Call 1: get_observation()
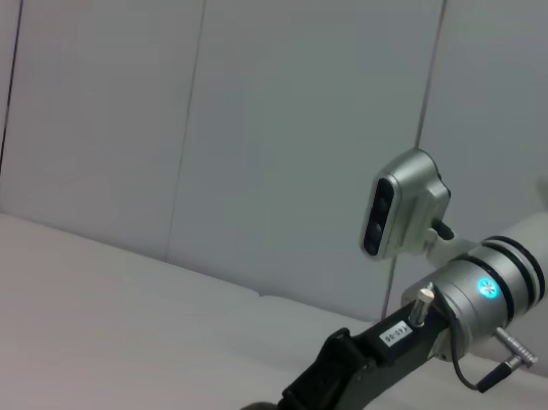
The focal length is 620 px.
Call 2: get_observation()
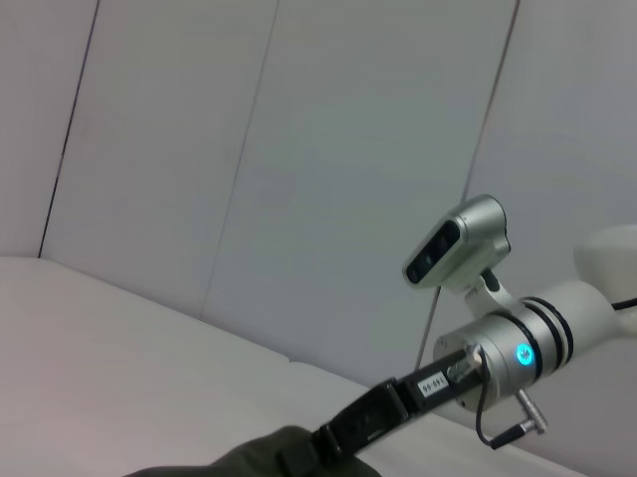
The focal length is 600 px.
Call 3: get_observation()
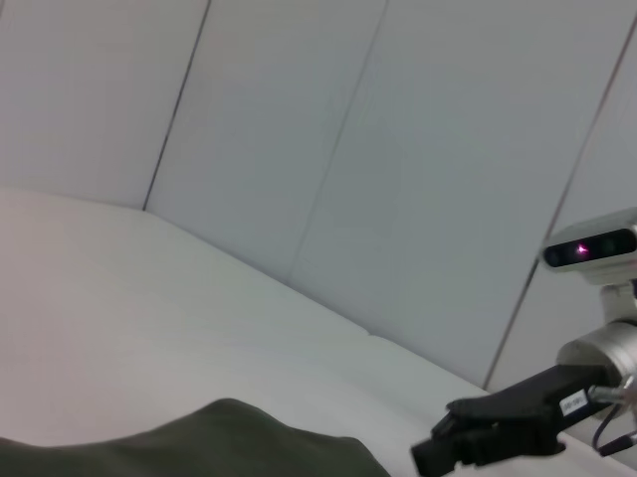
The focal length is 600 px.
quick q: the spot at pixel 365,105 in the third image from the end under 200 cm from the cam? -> Yes.
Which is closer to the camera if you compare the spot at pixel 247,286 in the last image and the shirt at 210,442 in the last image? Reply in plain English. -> Weighing the spot at pixel 247,286 in the last image against the shirt at 210,442 in the last image for camera distance, the nearer is the shirt at 210,442 in the last image.
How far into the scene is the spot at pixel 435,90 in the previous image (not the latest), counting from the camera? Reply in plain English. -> In camera coordinates, the spot at pixel 435,90 in the previous image (not the latest) has a depth of 88.1 cm.
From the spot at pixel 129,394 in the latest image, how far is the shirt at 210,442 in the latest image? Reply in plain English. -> Measured point to point, the spot at pixel 129,394 in the latest image and the shirt at 210,442 in the latest image are 8.1 cm apart.
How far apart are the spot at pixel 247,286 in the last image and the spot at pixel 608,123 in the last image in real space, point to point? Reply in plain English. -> The 3D distance between the spot at pixel 247,286 in the last image and the spot at pixel 608,123 in the last image comes to 56.8 cm.
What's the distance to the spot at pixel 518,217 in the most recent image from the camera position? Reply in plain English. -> The z-distance from the camera to the spot at pixel 518,217 in the most recent image is 87.5 cm.
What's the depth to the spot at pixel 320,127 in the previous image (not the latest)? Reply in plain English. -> Along the camera's viewing axis, the spot at pixel 320,127 in the previous image (not the latest) is 95.3 cm out.
